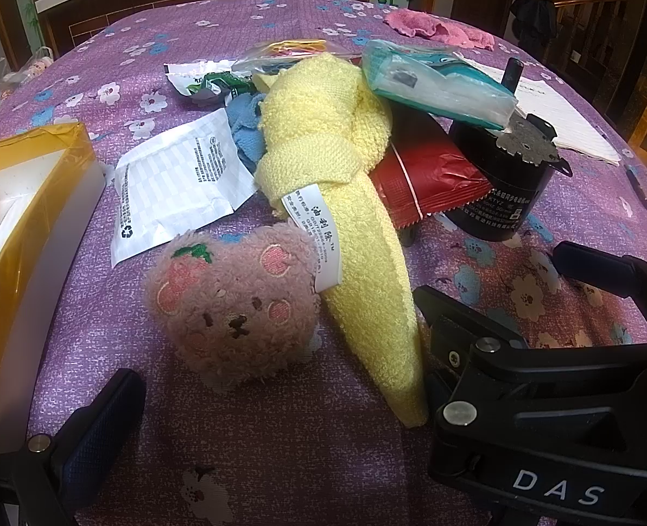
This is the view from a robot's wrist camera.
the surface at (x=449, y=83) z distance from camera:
10 cm
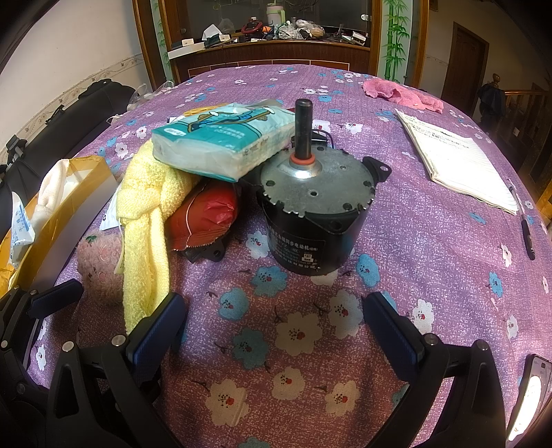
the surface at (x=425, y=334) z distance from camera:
6 cm
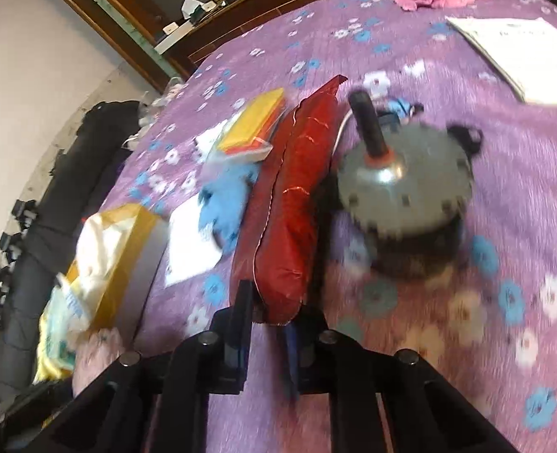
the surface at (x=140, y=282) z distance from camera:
21 cm
